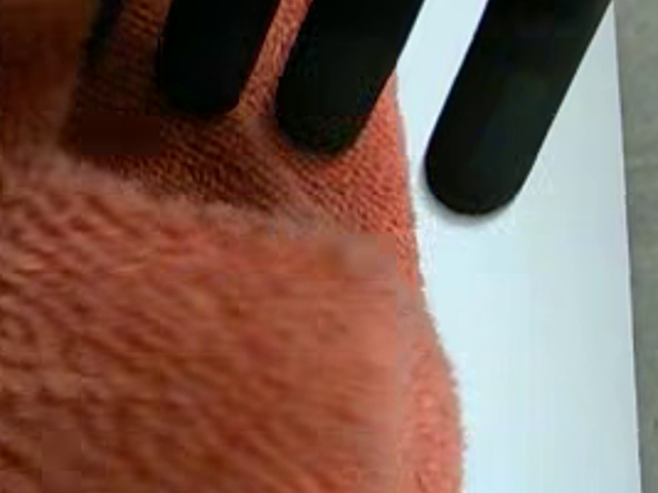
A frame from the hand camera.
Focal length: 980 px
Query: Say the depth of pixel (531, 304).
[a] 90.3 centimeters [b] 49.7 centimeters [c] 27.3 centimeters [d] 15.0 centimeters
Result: b
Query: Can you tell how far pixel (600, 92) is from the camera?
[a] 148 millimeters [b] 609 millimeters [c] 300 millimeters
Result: b
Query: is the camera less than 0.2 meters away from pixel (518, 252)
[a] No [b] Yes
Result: a
